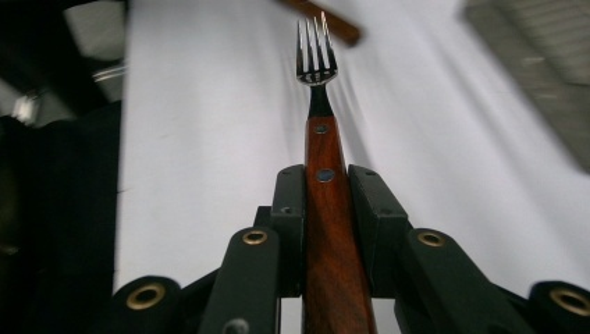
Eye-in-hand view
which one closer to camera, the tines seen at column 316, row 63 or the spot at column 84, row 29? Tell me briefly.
The tines seen at column 316, row 63, I think.
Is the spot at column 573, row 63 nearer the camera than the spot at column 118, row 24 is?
yes
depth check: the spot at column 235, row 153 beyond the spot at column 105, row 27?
no
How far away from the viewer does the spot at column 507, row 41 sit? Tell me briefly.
Estimated at 0.188 m.
